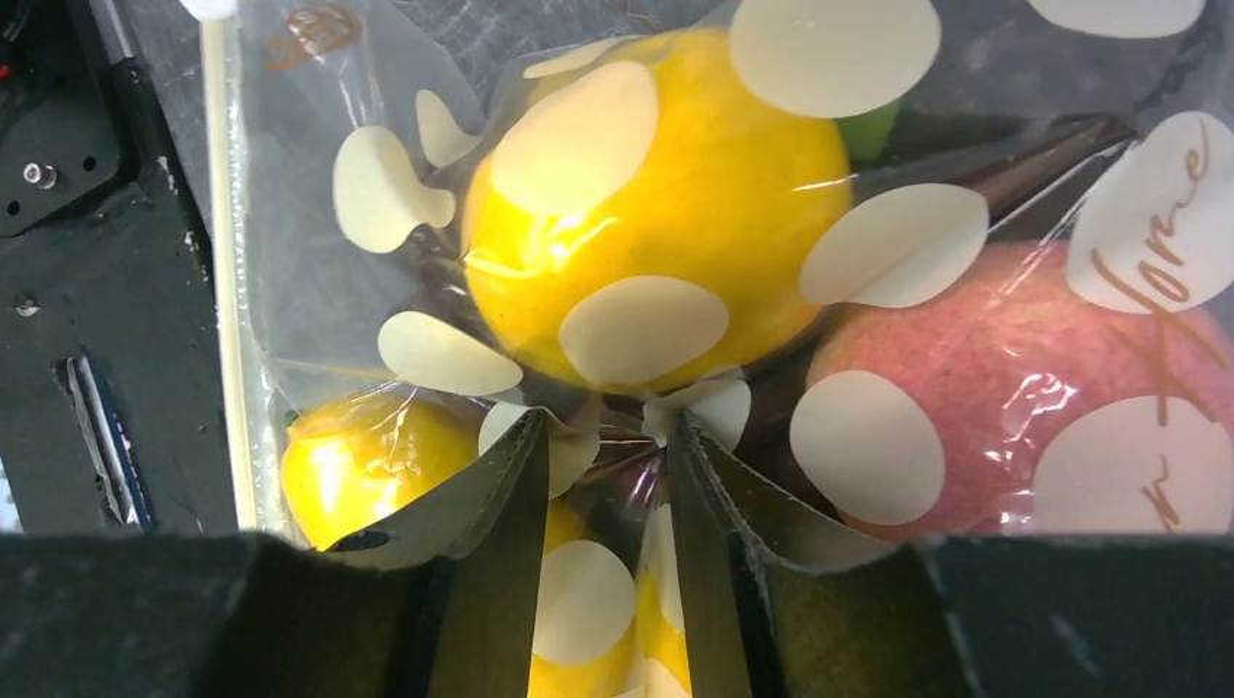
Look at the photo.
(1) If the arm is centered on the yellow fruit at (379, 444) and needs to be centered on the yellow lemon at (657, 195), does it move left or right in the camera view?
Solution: Right
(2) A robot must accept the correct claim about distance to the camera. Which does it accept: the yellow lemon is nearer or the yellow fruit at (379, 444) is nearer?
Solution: The yellow lemon is nearer
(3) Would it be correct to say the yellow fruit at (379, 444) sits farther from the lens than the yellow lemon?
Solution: Yes
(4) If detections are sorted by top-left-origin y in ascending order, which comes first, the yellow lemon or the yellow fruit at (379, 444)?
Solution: The yellow lemon
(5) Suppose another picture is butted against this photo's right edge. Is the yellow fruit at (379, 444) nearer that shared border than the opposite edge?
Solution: No
